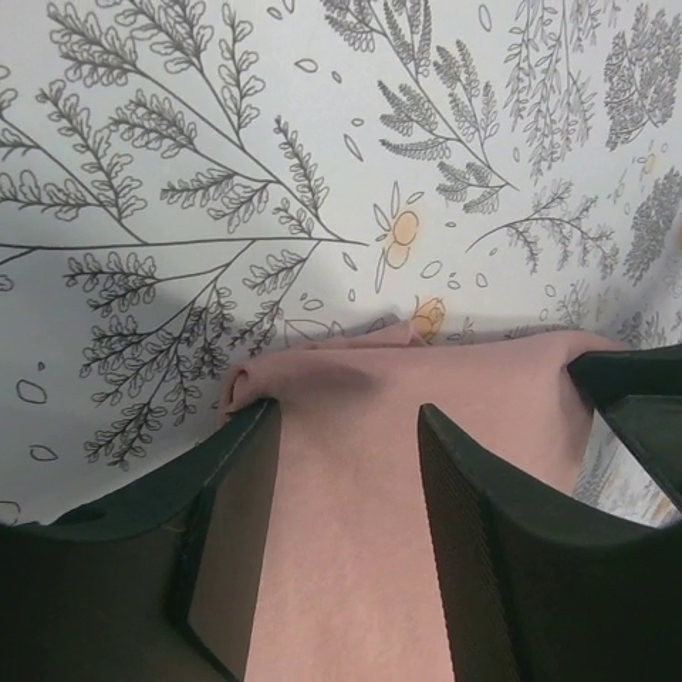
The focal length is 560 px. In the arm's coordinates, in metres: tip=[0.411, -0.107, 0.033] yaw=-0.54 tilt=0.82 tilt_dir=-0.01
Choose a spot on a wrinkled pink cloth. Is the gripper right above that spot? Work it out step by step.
Wrinkled pink cloth: pixel (348, 611)
Spot straight below the gripper: (306, 390)
Offset right in the image ≈ 0.002 m
Offset up in the image ≈ -0.083 m
Image right, in the arm's axes = (cos(yaw), sin(yaw)) = (cos(-0.54), sin(-0.54)) = (0.858, -0.514)
Image up, in the arm's axes = (-sin(yaw), cos(yaw)) = (0.514, 0.858)
Move = offset right · image right + offset up · image up = 0.002 · (0.858, -0.514) + (-0.083) · (0.514, 0.858) = (-0.041, -0.072) m
Goal = tip + move = (0.411, -0.107) + (-0.041, -0.072) = (0.370, -0.179) m
Distance to move = √((-0.041)² + (-0.072)²) = 0.083 m
Lined up (within 0.02 m)? 0.083 ≥ 0.02, so no
